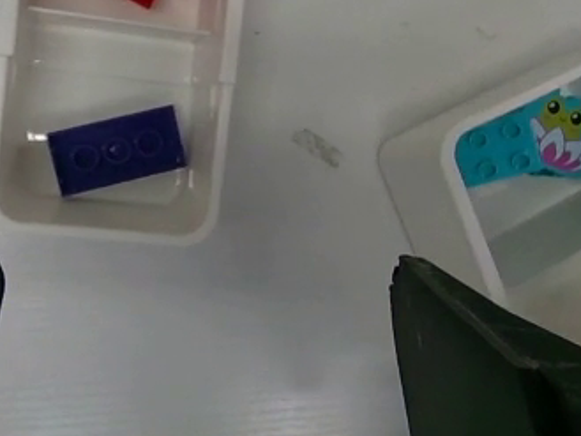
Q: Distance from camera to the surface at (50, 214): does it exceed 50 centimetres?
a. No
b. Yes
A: a
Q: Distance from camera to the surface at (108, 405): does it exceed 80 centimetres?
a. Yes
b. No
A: b
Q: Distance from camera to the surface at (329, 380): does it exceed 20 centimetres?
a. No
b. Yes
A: b
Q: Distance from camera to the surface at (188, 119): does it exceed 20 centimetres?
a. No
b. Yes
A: b
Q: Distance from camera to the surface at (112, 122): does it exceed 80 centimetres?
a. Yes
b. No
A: b
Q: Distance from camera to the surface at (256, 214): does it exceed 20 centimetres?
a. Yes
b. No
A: a
